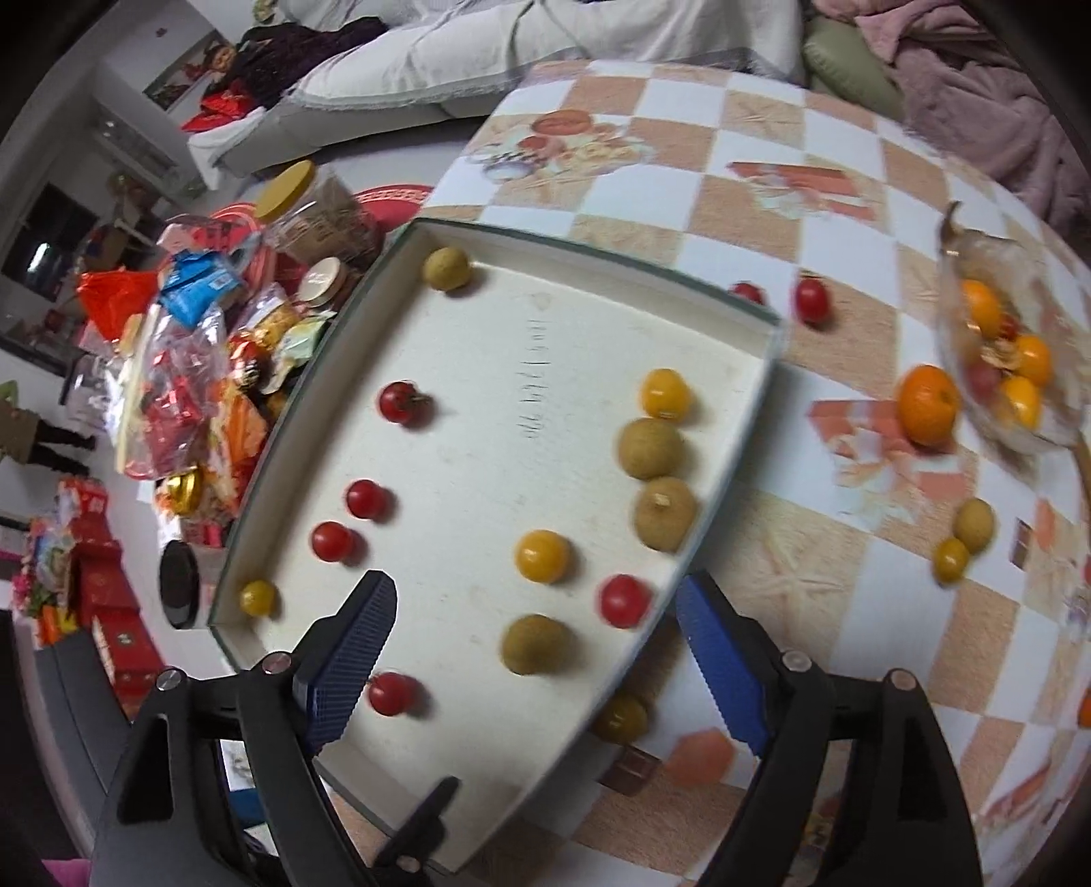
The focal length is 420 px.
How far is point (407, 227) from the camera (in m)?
0.21
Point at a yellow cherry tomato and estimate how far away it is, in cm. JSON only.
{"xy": [543, 553], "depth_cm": 16.2}
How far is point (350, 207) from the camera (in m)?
0.48
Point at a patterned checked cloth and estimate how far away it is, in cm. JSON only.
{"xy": [721, 177], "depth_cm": 20.0}
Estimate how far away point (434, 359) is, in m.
0.22
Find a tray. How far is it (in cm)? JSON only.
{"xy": [509, 457], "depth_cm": 19.2}
